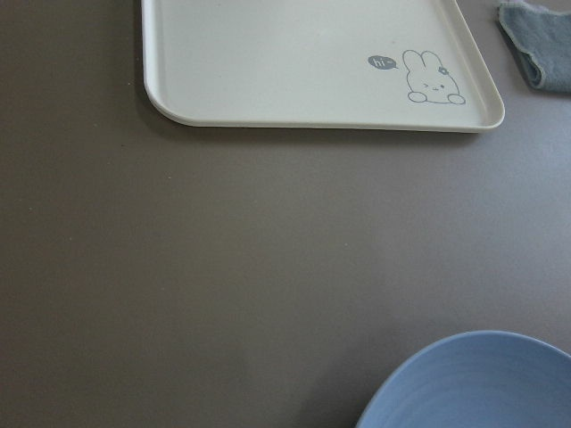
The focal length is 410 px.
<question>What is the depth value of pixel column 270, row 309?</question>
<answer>It's 9.9 in away.</answer>
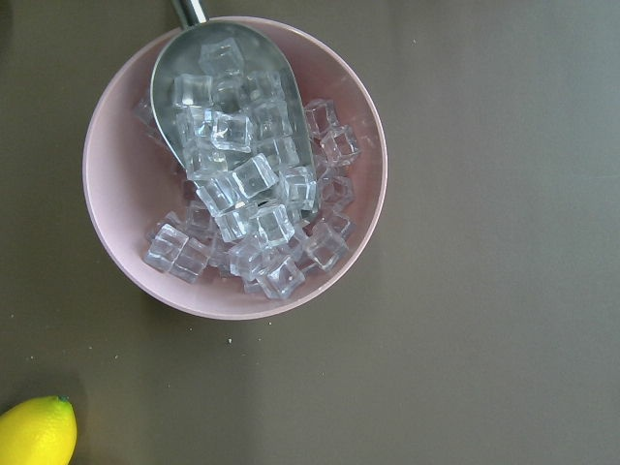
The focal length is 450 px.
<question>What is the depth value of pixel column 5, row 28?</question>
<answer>It's 15.7 in away.</answer>
